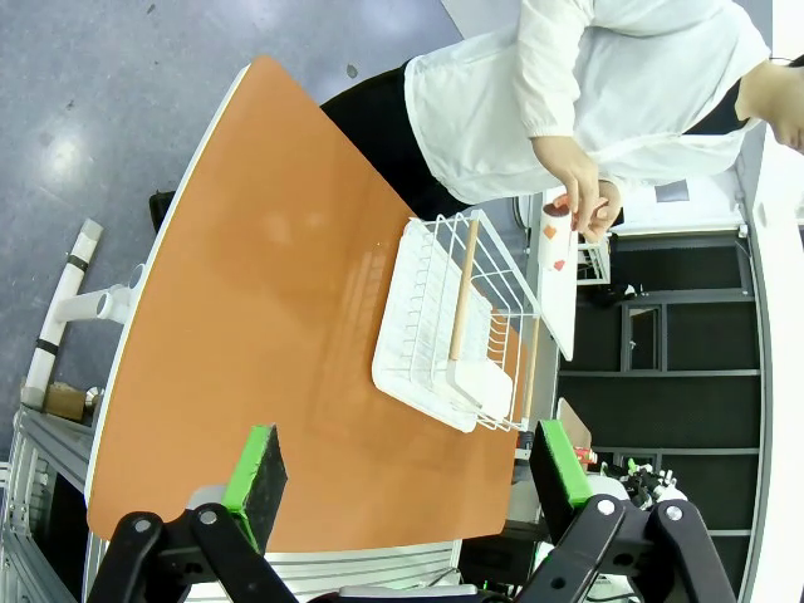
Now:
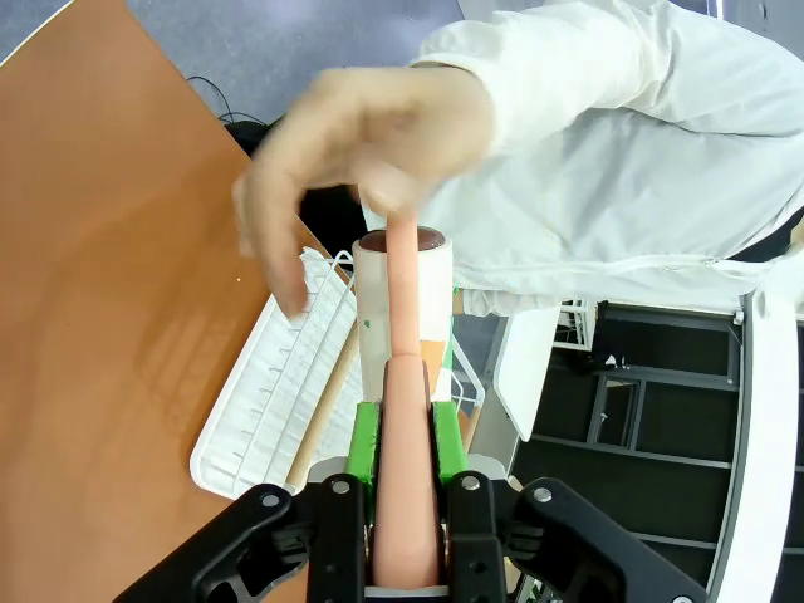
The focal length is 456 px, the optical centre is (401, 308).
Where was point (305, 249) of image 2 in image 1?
[410, 218]
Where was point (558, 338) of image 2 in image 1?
[579, 277]
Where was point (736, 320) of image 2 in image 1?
[741, 234]
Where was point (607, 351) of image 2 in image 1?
[625, 281]
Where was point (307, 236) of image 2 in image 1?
[408, 209]
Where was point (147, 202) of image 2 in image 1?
[324, 199]
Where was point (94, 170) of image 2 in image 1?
[293, 181]
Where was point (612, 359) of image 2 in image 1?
[631, 289]
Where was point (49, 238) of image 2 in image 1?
[278, 228]
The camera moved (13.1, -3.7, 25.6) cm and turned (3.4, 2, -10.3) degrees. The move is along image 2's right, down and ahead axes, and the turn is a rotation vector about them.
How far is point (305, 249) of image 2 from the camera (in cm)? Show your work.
Match in image 1: (410, 218)
Lens distortion: small
With the camera's turn undone = (410, 218) rotated by (-3.4, -2, 10.3) degrees = (408, 247)
Parallax in x = 408 - 305 = 103 px
Pixels from centre = 408 - 401 = 7 px
Depth = (focal length * move right - pixels from centre * move ahead) / parallax = (456 * 13.1 - 7 * 25.6) / 103 = (5973.6 - 179.2) / 103 = 5794.4 / 103 = 56.3 cm
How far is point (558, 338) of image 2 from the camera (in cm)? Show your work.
Match in image 1: (579, 277)
Lens distortion: too large to triangulate
Depth by eye ≈ 465.6 cm
